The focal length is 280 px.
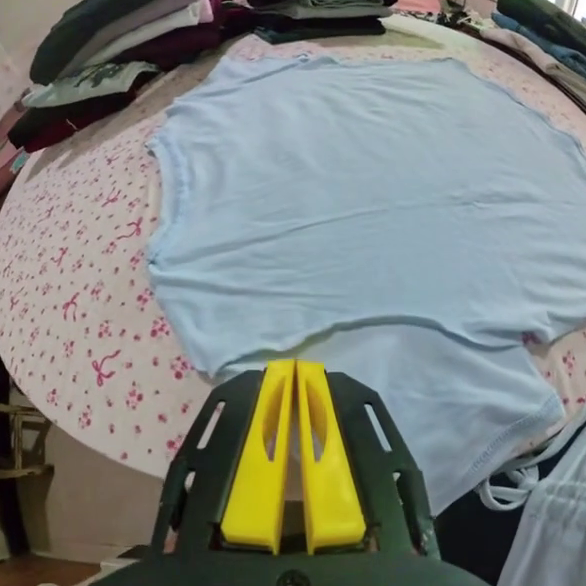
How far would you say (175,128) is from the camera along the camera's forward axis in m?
0.365

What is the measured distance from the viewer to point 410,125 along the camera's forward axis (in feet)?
0.983

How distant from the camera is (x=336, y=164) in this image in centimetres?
27.5

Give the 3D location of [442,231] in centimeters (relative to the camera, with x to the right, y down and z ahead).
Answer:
(12.6, -5.8, 22.4)

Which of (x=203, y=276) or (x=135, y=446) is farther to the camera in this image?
(x=203, y=276)

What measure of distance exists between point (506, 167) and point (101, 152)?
0.568 m

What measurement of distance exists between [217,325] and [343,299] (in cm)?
9.6

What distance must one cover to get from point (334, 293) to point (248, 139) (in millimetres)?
229

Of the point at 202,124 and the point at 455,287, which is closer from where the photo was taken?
the point at 455,287

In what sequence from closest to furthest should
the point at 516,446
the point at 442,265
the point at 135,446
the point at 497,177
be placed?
the point at 516,446 < the point at 135,446 < the point at 442,265 < the point at 497,177

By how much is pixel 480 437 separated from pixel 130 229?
0.363 m

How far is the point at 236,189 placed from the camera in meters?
0.275

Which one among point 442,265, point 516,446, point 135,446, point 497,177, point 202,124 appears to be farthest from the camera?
point 202,124

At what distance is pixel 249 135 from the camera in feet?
1.056

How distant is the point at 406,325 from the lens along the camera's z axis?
0.190 meters

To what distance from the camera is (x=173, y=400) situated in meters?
0.186

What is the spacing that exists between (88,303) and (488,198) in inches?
15.93

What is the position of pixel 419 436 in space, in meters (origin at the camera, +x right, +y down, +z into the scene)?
(0.083, 0.088, 0.153)

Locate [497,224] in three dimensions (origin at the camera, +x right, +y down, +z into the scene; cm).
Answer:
(18.6, -7.5, 22.4)

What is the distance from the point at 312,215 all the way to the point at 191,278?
0.378ft

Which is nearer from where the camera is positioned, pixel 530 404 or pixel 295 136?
pixel 530 404

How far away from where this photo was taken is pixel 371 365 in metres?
0.180

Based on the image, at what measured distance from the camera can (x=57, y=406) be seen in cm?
19.6
